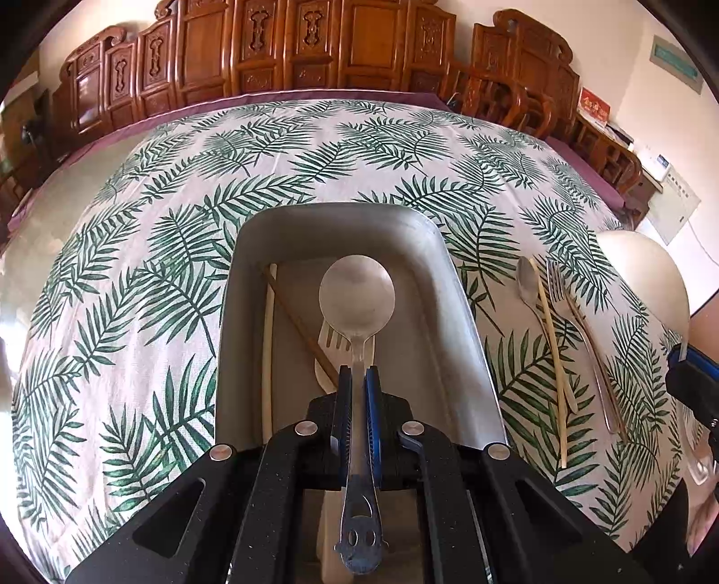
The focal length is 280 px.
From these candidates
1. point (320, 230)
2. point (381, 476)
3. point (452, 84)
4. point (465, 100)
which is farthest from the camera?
point (452, 84)

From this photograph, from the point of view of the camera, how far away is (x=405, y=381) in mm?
163

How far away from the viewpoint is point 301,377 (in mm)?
157

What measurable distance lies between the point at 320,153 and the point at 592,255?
38.4cm

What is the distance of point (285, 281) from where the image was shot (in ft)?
0.62

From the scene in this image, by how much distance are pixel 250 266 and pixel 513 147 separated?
21.60 inches

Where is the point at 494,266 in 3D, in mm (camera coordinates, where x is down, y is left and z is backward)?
(-35, -121, -226)

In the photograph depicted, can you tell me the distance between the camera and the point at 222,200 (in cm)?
24.1

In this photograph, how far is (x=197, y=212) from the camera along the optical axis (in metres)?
0.23

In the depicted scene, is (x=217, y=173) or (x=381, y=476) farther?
(x=217, y=173)

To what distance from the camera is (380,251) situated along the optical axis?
19.6 centimetres

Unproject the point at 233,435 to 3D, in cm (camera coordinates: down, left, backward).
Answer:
(5.6, 5.5, -10.2)

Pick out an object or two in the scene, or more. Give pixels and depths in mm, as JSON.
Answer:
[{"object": "brown chopstick", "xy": [299, 321], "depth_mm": 174}, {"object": "pale chopstick", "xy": [268, 351], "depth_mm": 161}, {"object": "round-bowled steel spoon", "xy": [357, 294], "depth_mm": 145}, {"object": "rectangular metal tray", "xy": [252, 288], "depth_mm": 161}, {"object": "metal fork", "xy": [580, 333], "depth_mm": 197}, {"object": "leaf-print tablecloth", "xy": [135, 279], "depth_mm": 182}]

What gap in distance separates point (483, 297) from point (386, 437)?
6.44 inches

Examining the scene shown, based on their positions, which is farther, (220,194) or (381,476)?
(220,194)

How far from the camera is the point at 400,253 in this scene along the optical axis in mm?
197

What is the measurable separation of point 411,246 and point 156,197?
29.2cm

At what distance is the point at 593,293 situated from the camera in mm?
230
